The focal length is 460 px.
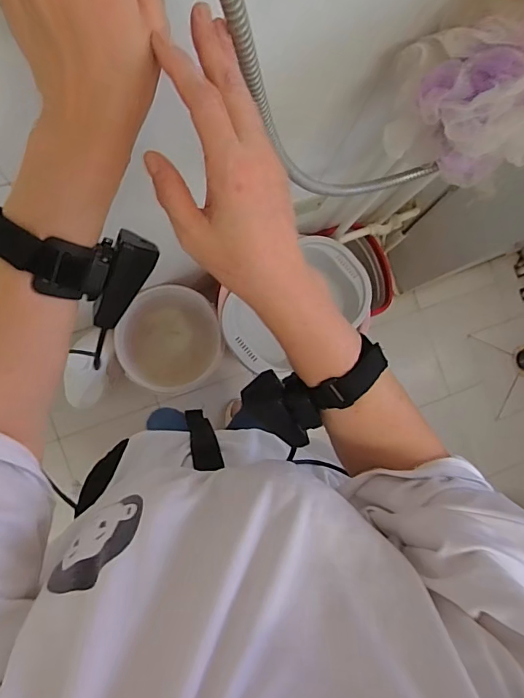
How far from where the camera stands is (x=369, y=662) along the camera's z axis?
0.205 m

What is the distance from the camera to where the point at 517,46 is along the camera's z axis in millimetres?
415

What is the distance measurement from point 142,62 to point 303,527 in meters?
0.276

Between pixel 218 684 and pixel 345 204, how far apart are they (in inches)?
39.26

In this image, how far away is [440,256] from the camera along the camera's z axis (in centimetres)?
123.3

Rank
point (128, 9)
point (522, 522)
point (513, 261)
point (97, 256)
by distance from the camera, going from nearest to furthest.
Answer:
point (128, 9)
point (522, 522)
point (97, 256)
point (513, 261)

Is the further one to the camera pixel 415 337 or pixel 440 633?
pixel 415 337

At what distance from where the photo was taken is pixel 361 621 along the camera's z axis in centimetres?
22.0

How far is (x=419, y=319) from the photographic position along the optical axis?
4.858ft

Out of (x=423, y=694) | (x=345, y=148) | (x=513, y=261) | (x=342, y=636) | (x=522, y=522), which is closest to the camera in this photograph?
(x=423, y=694)

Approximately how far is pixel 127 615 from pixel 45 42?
0.952 ft

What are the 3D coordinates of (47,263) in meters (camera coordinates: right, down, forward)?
(-0.131, -0.052, 0.283)

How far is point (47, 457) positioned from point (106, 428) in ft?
0.555

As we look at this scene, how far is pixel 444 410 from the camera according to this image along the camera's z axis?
4.903 feet

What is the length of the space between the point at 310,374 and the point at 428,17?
409 millimetres

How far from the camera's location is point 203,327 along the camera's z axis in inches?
51.93

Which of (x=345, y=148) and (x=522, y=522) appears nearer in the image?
(x=522, y=522)

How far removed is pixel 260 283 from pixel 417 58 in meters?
0.337

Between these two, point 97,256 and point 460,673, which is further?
point 97,256

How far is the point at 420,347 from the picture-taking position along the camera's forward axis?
1.494m

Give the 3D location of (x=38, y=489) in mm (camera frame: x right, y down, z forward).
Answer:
(-142, 89, 290)

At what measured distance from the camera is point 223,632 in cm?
20.8

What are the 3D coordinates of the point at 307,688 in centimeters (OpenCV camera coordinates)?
(2.0, 14.7, 19.6)
